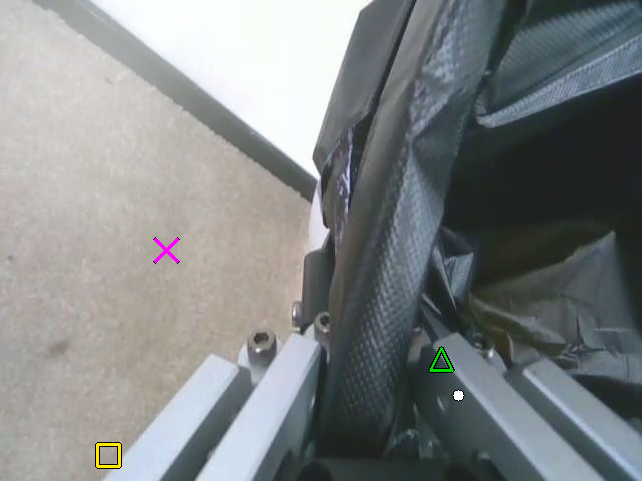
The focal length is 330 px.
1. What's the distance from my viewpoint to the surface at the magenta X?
About 47.9 cm.
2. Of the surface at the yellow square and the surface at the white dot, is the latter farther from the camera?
No.
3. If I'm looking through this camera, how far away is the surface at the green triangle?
About 8.0 cm.
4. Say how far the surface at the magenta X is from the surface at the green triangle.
About 47.5 cm.
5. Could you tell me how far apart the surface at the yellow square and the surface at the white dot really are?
About 45.6 cm.
